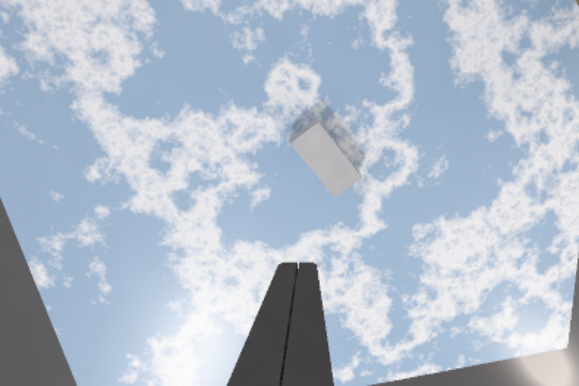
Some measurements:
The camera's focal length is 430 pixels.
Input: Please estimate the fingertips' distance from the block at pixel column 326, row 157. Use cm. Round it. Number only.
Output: 12
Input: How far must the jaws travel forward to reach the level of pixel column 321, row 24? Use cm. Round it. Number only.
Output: 14
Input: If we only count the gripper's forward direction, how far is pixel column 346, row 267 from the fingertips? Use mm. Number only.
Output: 106
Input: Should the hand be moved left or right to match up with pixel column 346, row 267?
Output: right
